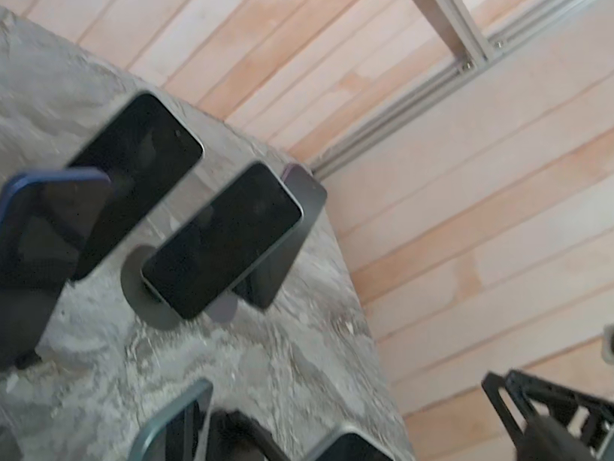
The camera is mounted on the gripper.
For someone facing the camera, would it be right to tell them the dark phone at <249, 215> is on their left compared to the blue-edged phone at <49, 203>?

Yes

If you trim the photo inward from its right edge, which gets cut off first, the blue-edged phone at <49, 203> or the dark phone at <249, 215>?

The dark phone

